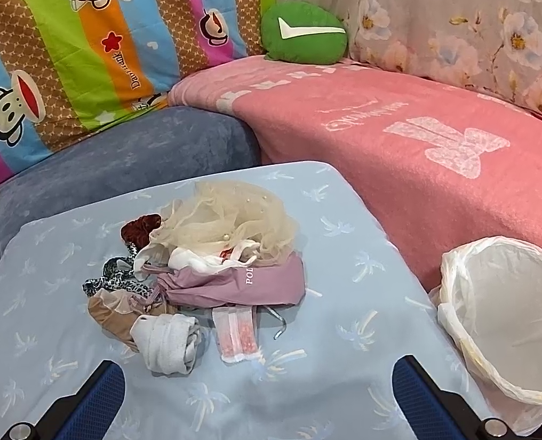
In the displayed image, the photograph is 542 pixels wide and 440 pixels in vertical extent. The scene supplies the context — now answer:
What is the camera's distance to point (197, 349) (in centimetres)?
29.3

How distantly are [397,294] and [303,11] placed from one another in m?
1.265

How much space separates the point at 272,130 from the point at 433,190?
1.373ft

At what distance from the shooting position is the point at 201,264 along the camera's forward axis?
330 mm

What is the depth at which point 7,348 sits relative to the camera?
1.022 ft

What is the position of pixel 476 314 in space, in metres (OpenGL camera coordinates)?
(0.340, -0.143, -0.446)

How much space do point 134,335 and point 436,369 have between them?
0.296m

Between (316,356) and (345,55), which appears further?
(345,55)

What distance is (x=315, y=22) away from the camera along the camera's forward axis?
1170mm

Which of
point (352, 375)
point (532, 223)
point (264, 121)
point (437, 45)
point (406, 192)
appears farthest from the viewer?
point (437, 45)

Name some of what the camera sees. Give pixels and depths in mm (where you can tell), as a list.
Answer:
- rolled white sock (169, 344): 275 mm
- dark red scrunchie (140, 231): 445 mm
- cream mesh puff (231, 223)
- tan stocking (111, 315): 312 mm
- striped cartoon sheet (39, 23)
- mauve cloth (252, 282): 305 mm

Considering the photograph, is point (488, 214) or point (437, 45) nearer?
point (488, 214)

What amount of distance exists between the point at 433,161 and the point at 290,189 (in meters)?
0.252

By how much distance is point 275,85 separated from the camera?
3.032ft

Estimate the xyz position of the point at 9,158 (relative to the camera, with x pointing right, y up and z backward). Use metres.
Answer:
(-0.780, 0.221, -0.751)

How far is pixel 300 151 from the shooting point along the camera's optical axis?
2.381ft

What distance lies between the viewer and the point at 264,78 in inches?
39.10

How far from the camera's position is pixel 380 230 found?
1.461 ft
